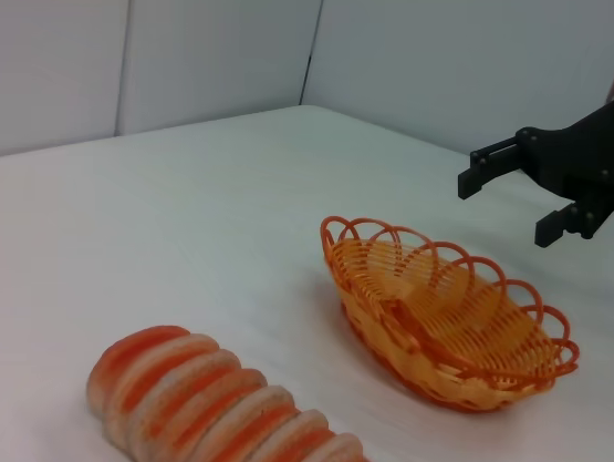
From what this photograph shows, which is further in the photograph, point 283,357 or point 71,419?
point 283,357

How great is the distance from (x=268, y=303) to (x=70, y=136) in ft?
0.91

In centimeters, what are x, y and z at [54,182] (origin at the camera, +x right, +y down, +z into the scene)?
(-18.5, -3.6, 49.7)

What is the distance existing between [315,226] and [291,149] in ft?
0.67

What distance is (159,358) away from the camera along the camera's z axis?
10.42 inches

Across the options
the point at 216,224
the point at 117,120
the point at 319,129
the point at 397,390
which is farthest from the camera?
the point at 319,129

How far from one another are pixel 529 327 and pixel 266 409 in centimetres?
19.2

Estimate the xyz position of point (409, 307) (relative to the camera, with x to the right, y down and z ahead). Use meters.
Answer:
(0.062, 0.046, 0.410)

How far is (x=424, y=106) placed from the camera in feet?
2.91

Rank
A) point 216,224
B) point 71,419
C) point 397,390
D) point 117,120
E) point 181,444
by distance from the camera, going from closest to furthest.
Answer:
point 181,444, point 71,419, point 397,390, point 216,224, point 117,120

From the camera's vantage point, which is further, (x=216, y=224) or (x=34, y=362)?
(x=216, y=224)

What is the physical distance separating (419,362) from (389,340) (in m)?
0.02

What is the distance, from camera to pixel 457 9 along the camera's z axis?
83.7 centimetres

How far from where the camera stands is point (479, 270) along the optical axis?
517mm

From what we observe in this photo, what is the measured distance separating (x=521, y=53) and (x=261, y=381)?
67.1 cm

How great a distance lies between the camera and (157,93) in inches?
25.88

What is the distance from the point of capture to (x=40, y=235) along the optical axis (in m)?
0.42

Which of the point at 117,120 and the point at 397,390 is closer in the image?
the point at 397,390

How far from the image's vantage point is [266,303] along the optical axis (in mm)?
403

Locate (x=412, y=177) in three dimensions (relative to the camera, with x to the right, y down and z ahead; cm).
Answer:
(11.2, -5.7, 71.9)

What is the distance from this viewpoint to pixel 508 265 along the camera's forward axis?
0.55 m

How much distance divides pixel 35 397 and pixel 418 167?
54.8cm

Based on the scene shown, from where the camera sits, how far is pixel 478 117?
0.86m
